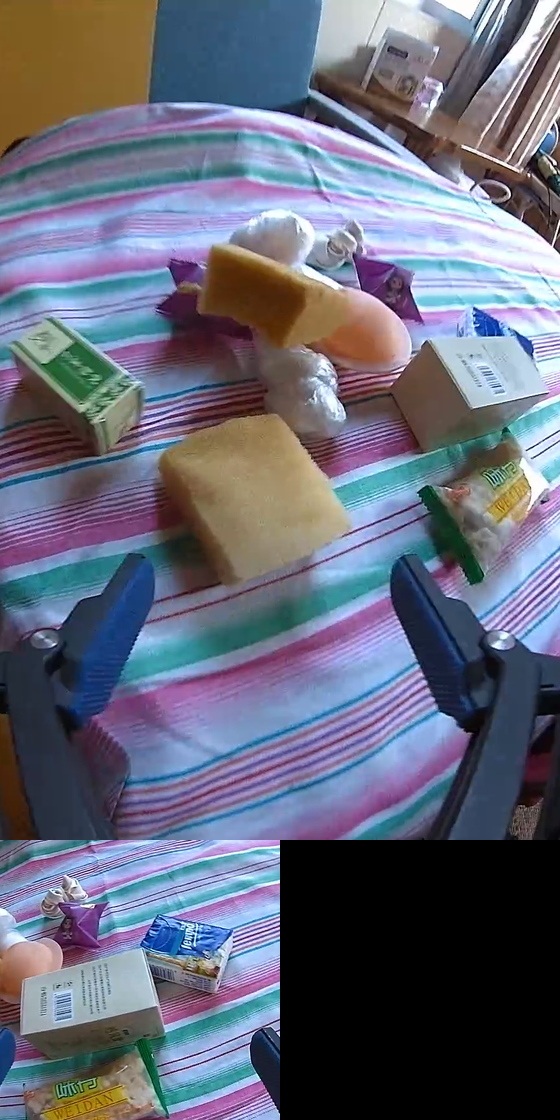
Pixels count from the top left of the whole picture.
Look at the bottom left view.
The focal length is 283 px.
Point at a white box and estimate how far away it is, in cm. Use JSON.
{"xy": [91, 1003], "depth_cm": 18.7}
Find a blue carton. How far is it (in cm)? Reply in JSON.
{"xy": [187, 952], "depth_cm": 22.8}
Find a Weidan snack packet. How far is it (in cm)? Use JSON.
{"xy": [93, 1101], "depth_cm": 16.6}
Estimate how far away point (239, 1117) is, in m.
0.158
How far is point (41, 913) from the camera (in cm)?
33.9
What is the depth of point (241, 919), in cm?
27.1
